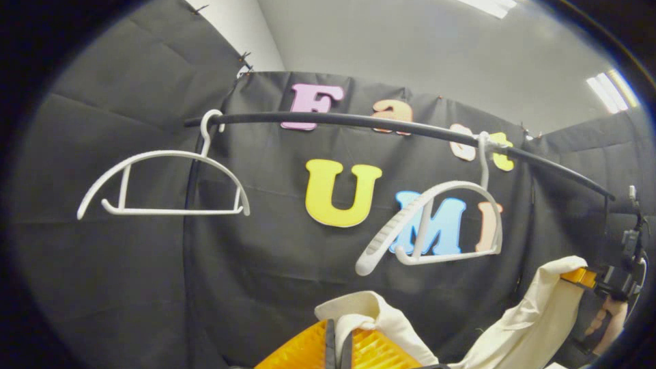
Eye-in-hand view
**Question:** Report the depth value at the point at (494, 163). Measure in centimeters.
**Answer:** about 58.7 cm

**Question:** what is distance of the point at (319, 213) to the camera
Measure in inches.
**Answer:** about 25.9 in

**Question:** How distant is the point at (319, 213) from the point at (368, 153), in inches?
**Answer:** about 10.6 in

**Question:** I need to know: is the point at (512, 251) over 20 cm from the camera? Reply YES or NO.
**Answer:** YES

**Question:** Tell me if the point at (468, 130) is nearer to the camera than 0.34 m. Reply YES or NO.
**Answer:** NO

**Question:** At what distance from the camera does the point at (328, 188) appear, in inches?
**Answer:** about 26.4 in

